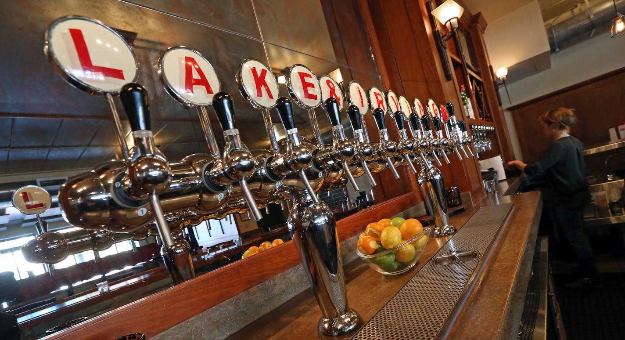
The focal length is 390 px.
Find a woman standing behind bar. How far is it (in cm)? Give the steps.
Position in the image: (566, 185)
Edge pixels: (550, 110), (587, 286)
Apparent size = √((587 − 550)² + (286 − 110)²) = 180 px
Actual size ≈ 150.0 cm
Depth = focal length × actual size / apparent size = 390 × 150.0 / 180 = 325.0 cm
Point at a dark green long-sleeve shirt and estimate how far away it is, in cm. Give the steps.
Position in the image: (564, 171)
Edge pixels: (552, 142), (578, 207)
Apparent size = √((578 − 552)² + (207 − 142)²) = 70 px
Actual size ≈ 57.6 cm
Depth = focal length × actual size / apparent size = 390 × 57.6 / 70 = 320.9 cm
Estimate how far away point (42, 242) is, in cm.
93.5
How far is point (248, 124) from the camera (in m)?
1.53
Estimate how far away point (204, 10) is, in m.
1.66
